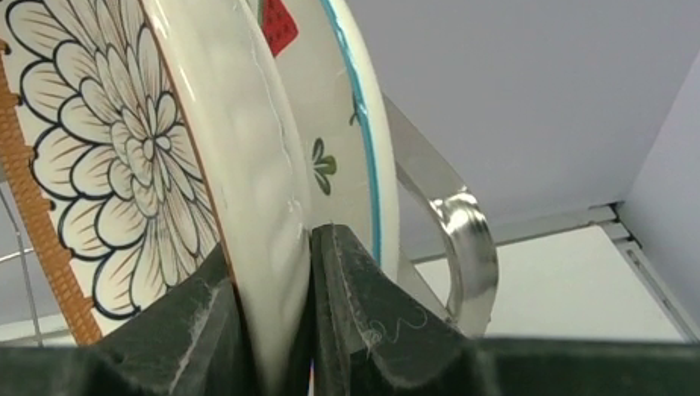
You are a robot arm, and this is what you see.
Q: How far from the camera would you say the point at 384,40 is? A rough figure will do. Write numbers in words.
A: Twenty-two inches
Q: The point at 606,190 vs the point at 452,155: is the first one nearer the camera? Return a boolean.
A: False
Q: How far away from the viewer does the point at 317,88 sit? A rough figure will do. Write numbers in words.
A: Ten inches
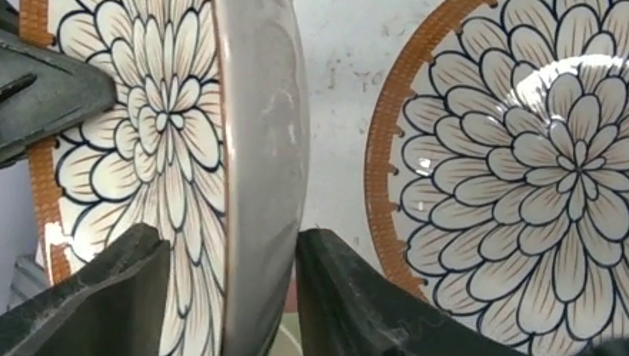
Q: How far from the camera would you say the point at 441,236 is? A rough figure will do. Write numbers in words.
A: Thirteen inches
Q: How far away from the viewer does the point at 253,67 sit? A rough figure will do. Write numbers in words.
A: Four inches
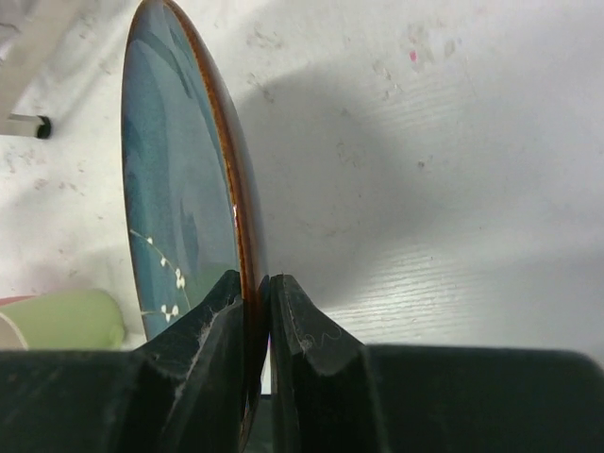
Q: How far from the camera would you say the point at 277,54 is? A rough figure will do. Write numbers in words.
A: Eleven inches
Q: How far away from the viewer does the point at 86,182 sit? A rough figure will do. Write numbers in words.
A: Fifteen inches
